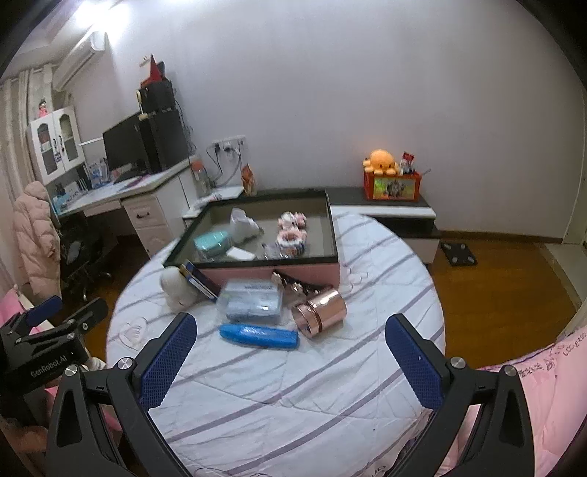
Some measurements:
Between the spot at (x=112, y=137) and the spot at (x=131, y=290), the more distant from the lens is the spot at (x=112, y=137).
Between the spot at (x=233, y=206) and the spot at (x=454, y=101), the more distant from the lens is the spot at (x=454, y=101).
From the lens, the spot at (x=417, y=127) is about 42.6 in away.
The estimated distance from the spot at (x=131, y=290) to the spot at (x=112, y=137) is 64.8 in.
